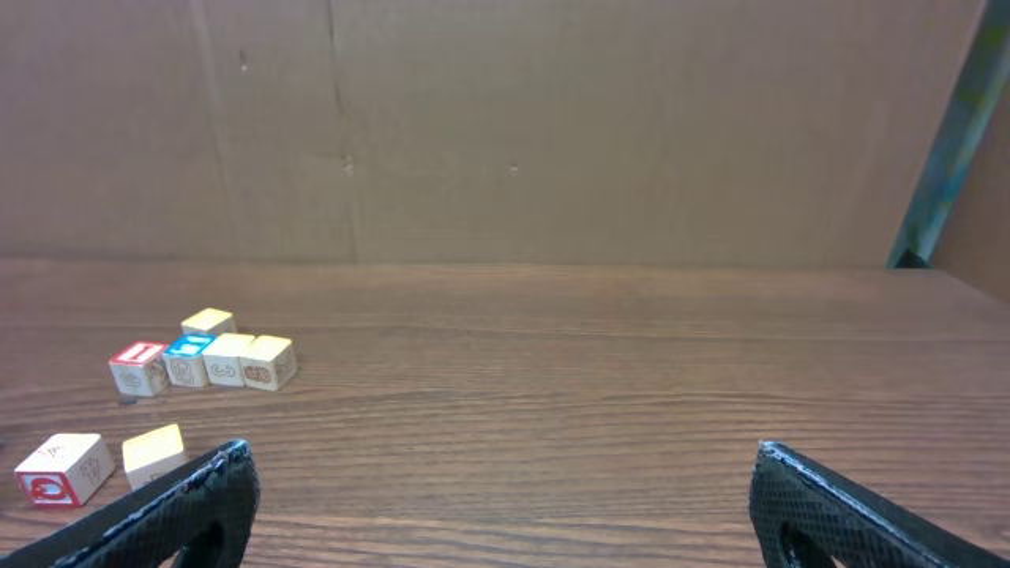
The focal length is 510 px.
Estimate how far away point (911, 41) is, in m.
0.536
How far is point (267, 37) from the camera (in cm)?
53.2
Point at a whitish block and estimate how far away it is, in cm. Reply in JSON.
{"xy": [60, 474], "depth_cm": 29.3}
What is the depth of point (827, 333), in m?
0.501
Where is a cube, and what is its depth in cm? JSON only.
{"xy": [138, 365], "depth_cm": 38.9}
